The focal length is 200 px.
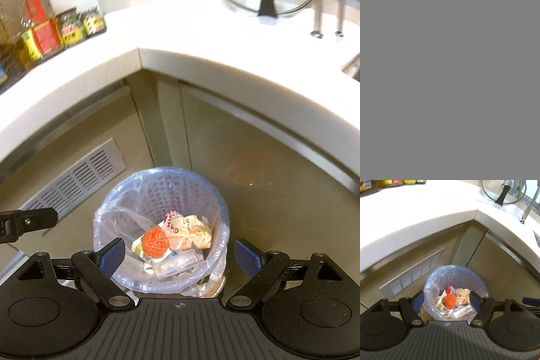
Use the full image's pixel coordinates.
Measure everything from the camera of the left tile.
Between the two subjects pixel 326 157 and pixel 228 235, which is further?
pixel 228 235

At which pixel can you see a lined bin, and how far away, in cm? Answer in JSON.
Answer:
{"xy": [216, 199], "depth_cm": 36.3}

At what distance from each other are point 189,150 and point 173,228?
0.510ft

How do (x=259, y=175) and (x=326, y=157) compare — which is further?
(x=259, y=175)

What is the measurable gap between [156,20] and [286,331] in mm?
418

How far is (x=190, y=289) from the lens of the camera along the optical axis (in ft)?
1.086

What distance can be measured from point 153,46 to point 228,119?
0.459 ft

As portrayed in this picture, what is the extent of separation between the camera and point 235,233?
414mm

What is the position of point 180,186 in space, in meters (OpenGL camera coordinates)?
(0.003, -0.014, -0.430)

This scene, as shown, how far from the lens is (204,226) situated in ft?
1.321

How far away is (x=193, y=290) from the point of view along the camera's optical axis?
0.333m

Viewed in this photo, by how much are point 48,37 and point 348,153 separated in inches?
26.33

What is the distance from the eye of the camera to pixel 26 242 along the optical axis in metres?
0.314

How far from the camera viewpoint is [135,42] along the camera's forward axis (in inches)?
11.09

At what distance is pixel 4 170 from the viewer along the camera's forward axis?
223 millimetres

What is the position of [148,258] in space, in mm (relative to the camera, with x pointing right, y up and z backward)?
(-64, -157, -395)

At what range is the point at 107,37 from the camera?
404mm

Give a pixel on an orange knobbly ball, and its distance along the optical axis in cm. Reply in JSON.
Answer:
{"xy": [155, 241], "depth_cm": 39.7}

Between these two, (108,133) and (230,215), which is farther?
(230,215)
